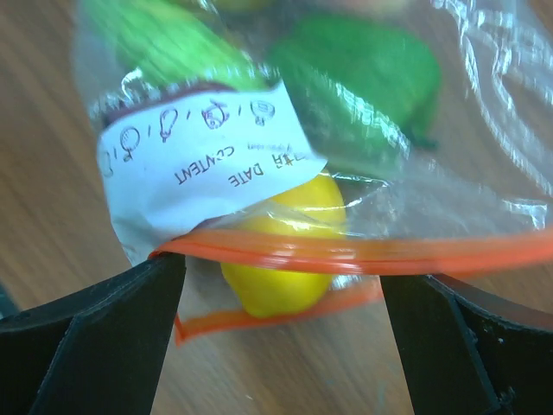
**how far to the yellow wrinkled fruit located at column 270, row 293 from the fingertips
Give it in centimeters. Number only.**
2.9

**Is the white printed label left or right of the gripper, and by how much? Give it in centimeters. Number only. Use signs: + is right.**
-3.4

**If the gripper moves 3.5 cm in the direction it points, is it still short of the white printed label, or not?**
No

